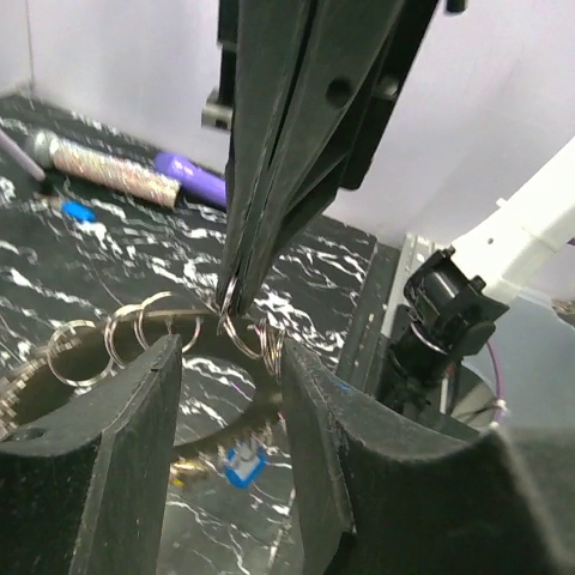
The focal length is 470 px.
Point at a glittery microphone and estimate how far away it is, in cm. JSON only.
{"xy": [56, 152], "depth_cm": 66.2}
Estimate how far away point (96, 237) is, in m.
0.597
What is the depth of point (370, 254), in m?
0.707
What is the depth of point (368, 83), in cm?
16.7
